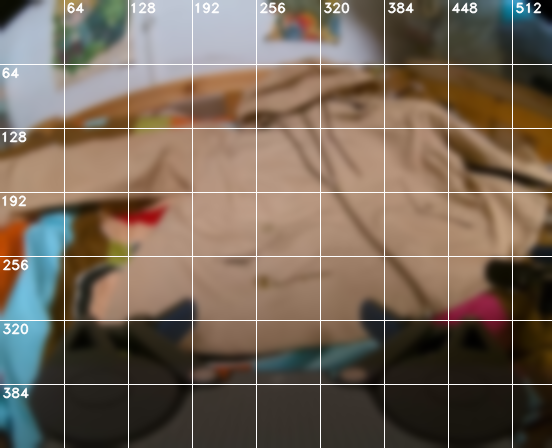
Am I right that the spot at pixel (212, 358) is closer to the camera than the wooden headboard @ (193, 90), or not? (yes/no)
Yes.
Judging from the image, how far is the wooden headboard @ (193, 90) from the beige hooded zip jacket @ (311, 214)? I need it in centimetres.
45.6
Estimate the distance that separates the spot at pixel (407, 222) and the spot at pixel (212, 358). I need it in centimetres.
28.9
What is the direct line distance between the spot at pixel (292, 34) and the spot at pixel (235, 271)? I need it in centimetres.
69.5
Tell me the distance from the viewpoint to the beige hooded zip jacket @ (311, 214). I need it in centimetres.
35.7
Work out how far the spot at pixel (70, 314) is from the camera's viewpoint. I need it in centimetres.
20.6
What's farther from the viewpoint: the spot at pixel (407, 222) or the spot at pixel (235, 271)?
spot at pixel (407, 222)
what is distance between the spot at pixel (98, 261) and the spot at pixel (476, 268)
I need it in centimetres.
45.6
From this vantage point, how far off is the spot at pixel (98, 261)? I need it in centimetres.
26.4
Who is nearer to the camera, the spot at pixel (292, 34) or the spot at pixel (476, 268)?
spot at pixel (476, 268)
